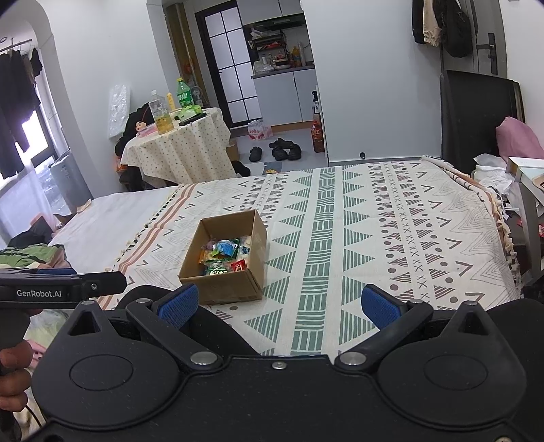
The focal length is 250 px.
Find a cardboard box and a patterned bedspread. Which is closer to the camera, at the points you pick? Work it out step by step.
Cardboard box: at (237, 286), depth ~ 45.8 cm
Patterned bedspread: at (401, 227), depth ~ 56.7 cm
Depths: 45.8 < 56.7
Answer: cardboard box
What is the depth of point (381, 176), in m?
0.775
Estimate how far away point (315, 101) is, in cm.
187.5
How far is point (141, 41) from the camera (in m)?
1.361
